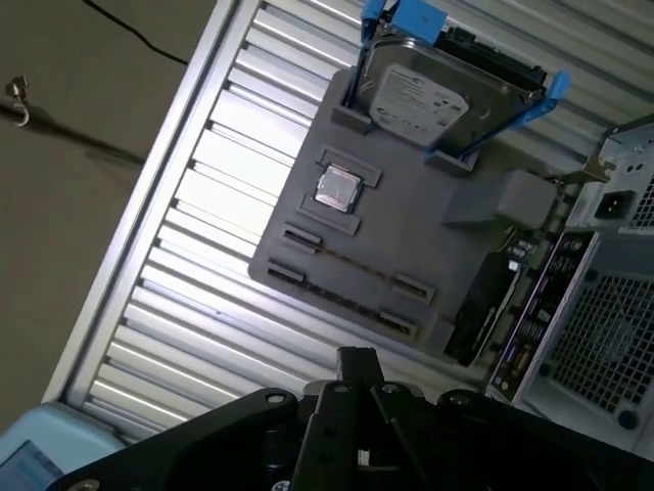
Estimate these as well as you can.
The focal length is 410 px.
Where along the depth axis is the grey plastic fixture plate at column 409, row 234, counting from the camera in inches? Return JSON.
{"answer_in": 14.6}
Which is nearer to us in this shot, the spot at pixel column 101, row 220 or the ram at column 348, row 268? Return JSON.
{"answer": "ram at column 348, row 268"}
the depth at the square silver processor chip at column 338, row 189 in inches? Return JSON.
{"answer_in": 14.0}
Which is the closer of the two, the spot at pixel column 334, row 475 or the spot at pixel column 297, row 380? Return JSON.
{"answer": "spot at pixel column 334, row 475"}
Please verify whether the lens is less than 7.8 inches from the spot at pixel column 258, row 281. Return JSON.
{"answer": false}
